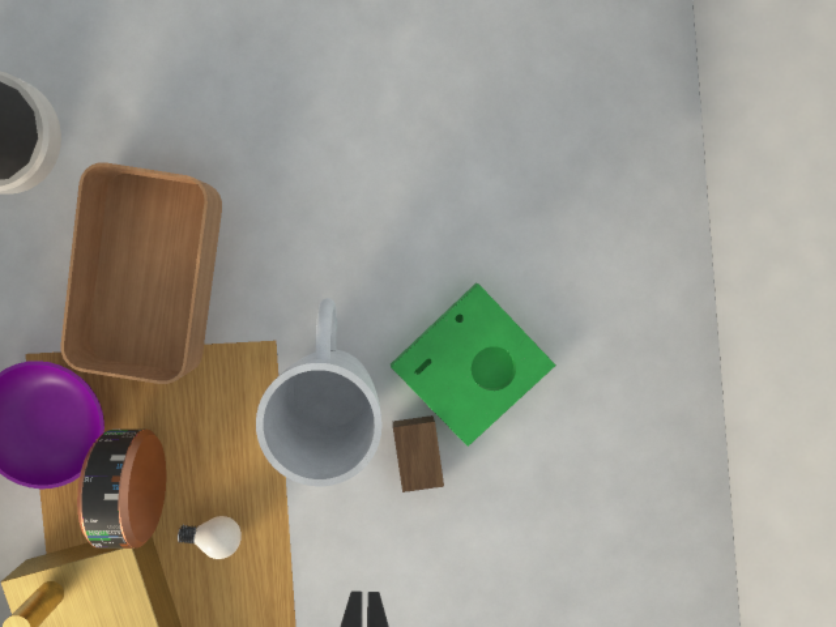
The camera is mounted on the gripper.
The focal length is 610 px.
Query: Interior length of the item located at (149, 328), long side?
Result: 14.8 cm
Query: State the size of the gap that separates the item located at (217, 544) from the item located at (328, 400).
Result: 9.4 cm
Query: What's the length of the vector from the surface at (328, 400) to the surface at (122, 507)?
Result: 16.5 cm
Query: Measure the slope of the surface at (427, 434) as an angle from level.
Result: 0°
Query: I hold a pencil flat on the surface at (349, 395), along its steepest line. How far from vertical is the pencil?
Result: 90°
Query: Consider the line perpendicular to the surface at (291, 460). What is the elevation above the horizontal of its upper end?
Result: 2°
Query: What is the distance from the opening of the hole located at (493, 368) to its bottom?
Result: 1.0 cm
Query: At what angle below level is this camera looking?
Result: 83°
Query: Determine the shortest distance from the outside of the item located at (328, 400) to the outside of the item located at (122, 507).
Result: 9.9 cm
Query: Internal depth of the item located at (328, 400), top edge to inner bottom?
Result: 10.0 cm
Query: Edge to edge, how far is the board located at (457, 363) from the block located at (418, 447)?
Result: 0.4 cm
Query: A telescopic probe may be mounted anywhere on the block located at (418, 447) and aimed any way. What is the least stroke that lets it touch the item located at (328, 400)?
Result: 2.1 cm
